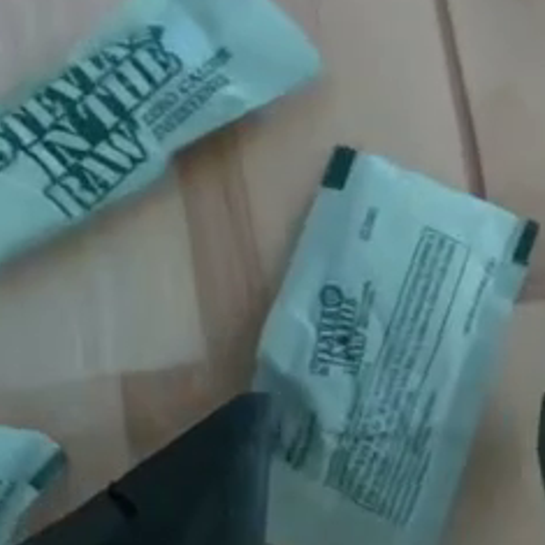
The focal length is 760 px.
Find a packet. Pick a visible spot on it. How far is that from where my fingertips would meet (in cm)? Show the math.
Where the fingertips would meet: at (424, 434), depth ≈ 10.9 cm
Packet: at (383, 332), depth ≈ 10.9 cm
Ahead = object depth - fingertip depth = 10.9 - 10.9 = 0.0 cm
Right of the fingertips ≈ -0.6 cm
Down from the fingertips ≈ -1.5 cm
Total distance = √(ahead² + right² + down²) = √(0.0² + (-0.6)² + (-1.5)²) = 1.6 cm
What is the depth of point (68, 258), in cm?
11.2
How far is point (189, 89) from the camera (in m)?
0.109
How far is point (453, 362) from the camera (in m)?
0.110
